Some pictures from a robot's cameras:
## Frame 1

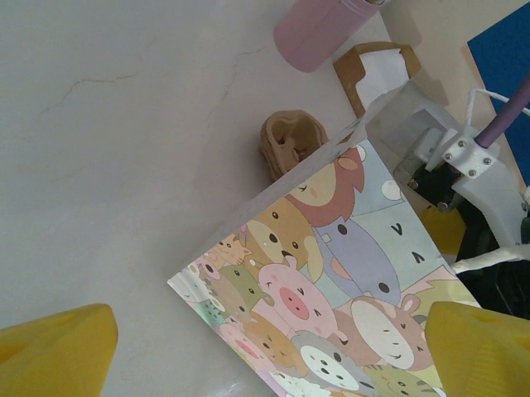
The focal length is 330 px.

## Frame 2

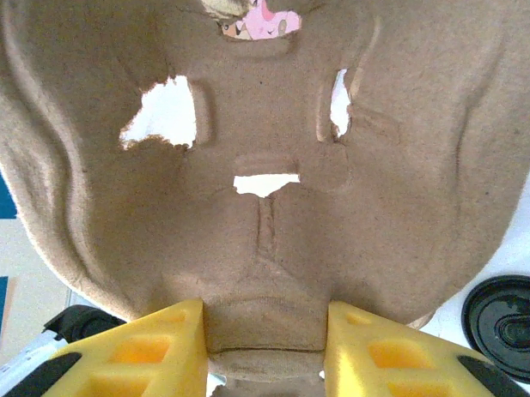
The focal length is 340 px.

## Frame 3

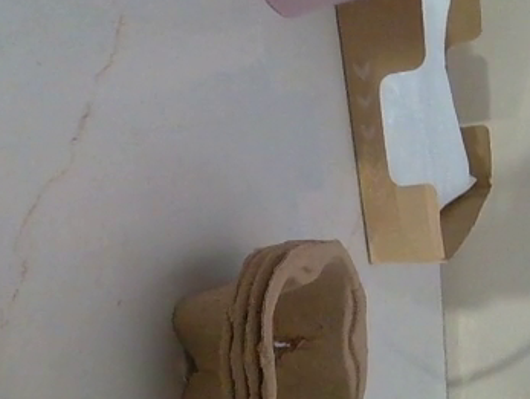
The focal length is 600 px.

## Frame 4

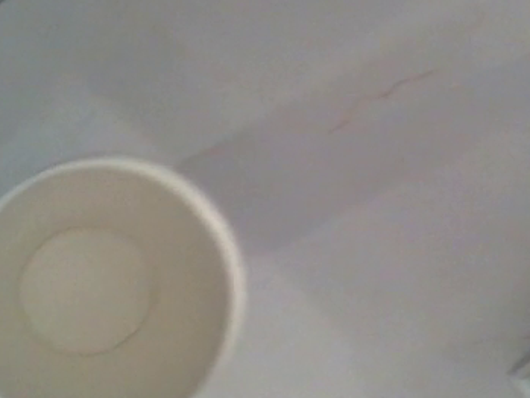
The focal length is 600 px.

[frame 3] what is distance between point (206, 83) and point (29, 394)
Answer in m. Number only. 0.167
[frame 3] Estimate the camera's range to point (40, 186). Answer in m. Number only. 0.199
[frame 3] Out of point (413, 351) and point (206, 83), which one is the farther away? point (413, 351)
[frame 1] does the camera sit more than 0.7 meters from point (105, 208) No
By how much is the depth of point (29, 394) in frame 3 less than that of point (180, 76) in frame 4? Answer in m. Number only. 0.166
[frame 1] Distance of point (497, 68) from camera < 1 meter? Yes
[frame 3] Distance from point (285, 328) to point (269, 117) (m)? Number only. 0.121
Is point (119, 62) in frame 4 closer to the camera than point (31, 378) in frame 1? No
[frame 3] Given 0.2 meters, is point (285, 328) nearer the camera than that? No
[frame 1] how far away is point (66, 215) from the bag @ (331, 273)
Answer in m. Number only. 0.271
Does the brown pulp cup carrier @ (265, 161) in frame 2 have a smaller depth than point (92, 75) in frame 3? Yes
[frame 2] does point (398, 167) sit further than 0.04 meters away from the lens Yes
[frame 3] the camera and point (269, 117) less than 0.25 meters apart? No
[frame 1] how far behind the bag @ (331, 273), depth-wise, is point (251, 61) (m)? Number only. 0.325
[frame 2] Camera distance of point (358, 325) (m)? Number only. 0.076
